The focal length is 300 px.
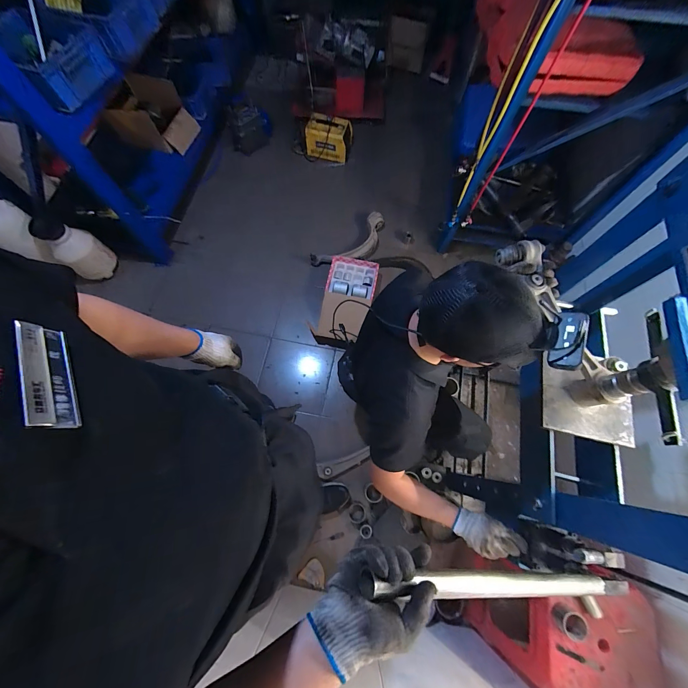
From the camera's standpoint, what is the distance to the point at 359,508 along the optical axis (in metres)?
1.142

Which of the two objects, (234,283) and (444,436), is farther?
(234,283)

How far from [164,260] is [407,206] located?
4.293ft

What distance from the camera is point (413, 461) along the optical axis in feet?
2.446

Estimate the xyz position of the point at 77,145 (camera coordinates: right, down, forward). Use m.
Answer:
(-0.923, -0.688, 1.044)

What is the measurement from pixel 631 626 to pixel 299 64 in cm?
255.5

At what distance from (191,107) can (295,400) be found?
1645 mm

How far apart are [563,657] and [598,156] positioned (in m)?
1.755

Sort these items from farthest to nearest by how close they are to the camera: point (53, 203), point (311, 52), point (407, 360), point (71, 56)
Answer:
point (311, 52), point (53, 203), point (71, 56), point (407, 360)

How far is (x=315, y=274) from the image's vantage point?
4.922 feet

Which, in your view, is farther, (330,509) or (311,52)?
(311,52)

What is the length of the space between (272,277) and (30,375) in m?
1.453

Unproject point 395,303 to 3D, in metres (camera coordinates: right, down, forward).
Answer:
(0.126, -0.099, 0.731)

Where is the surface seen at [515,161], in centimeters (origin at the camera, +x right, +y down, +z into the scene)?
(63.1, -67.3, 111.0)

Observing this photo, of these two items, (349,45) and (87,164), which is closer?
(87,164)

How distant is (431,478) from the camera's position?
1.157 metres

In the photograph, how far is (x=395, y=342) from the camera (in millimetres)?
685

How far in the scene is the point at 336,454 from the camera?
123.3 cm

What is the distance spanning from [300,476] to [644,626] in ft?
3.134

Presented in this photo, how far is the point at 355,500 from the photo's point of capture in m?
1.161

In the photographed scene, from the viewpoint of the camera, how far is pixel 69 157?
1050mm

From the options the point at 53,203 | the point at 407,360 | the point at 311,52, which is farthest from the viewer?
the point at 311,52

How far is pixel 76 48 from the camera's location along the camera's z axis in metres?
1.015
